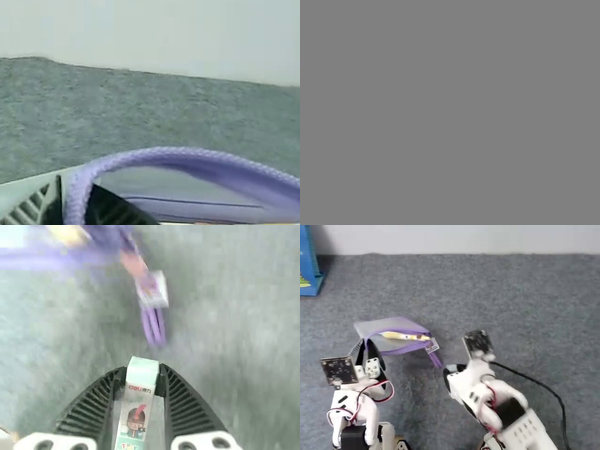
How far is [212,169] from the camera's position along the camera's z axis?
15.5 cm

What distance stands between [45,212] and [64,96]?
0.350m

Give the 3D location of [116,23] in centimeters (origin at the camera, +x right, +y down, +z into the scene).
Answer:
(-3.9, -10.3, 48.7)

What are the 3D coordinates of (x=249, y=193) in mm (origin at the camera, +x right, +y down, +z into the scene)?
(36, 30, 159)

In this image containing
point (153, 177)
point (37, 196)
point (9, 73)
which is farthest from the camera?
point (9, 73)

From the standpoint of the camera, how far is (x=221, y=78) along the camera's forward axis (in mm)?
533

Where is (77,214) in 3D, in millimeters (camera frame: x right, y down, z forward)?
(-21, 30, 123)

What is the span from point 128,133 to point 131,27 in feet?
0.456

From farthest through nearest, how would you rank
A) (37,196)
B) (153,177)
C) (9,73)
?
(9,73)
(153,177)
(37,196)

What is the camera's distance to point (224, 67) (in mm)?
524

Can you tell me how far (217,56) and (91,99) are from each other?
0.162 meters

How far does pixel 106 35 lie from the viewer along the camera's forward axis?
0.495 metres

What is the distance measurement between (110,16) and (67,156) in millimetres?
186

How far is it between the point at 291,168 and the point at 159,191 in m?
0.277

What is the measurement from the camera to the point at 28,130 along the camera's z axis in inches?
15.61

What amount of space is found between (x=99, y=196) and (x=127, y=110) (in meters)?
0.321

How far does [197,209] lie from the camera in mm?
163

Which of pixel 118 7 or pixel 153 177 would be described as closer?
pixel 153 177

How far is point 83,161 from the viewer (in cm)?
37.5

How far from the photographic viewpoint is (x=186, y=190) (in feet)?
0.532

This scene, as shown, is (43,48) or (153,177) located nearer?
(153,177)

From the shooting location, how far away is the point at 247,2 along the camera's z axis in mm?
479

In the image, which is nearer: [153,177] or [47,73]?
[153,177]
